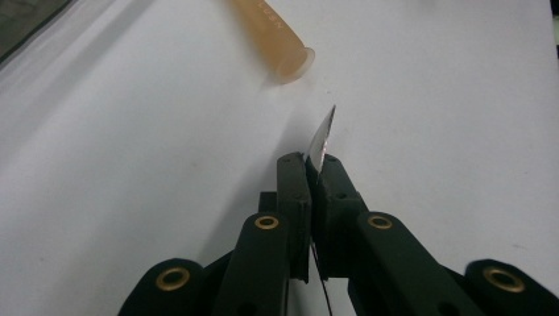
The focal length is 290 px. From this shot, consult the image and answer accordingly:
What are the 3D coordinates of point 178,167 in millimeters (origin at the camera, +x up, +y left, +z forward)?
(-4, 41, 115)

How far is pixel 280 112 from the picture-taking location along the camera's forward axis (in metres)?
0.133

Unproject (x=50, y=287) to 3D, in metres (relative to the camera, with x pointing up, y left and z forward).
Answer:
(-0.042, 0.075, 0.093)

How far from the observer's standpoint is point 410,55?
6.37 inches

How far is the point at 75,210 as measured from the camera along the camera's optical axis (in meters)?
0.103

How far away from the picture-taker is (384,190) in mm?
125

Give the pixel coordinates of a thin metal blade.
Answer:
(323, 134)

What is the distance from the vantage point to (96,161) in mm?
111

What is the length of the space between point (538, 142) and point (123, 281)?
0.203 meters

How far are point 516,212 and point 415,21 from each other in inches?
4.74

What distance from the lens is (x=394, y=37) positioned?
166 millimetres

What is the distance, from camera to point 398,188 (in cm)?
12.7

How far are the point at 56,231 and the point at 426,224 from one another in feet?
0.468

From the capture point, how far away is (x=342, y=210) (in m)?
0.076

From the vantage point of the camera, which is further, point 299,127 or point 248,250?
point 299,127

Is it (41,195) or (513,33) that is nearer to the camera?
(41,195)

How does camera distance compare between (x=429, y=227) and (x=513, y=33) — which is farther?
(x=513, y=33)

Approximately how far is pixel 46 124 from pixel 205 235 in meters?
0.078
